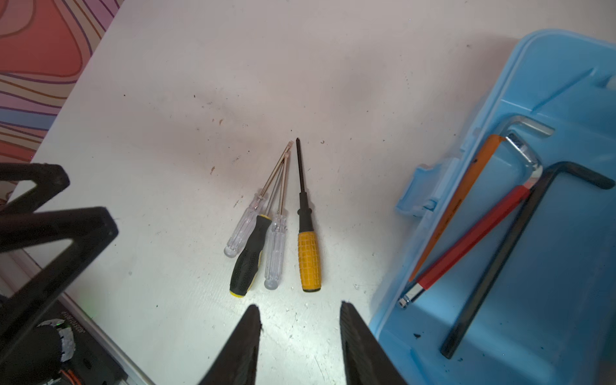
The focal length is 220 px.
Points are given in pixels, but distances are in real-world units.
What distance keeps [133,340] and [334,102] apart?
1.210 ft

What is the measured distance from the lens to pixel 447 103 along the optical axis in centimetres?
24.6

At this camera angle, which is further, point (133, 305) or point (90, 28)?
point (90, 28)

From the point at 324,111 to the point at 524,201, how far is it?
216mm

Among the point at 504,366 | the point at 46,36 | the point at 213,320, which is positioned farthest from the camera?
the point at 46,36

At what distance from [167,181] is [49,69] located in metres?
0.35

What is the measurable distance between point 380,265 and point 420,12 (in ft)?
0.94

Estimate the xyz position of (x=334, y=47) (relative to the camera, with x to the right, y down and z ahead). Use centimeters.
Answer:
(3.3, -17.6, 28.4)

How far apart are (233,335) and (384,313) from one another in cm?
11.8

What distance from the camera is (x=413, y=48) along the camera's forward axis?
26.5 centimetres

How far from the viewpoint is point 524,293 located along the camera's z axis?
20.2cm

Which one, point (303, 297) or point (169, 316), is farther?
point (169, 316)

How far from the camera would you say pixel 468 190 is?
21.7 centimetres

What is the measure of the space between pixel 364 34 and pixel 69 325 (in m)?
0.51

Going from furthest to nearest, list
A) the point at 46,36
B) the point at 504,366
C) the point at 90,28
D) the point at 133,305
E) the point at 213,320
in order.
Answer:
the point at 90,28
the point at 46,36
the point at 133,305
the point at 213,320
the point at 504,366

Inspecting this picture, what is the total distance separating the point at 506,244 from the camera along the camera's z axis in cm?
20.7

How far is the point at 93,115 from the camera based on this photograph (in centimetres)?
33.9

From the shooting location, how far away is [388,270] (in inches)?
8.86

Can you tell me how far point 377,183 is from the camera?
24.3cm

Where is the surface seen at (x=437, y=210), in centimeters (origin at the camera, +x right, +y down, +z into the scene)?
(9.3, 1.2, 16.2)

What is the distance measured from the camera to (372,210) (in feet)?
0.78

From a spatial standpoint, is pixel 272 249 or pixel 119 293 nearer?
pixel 272 249

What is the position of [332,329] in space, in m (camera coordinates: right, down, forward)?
(0.024, 0.130, 0.224)
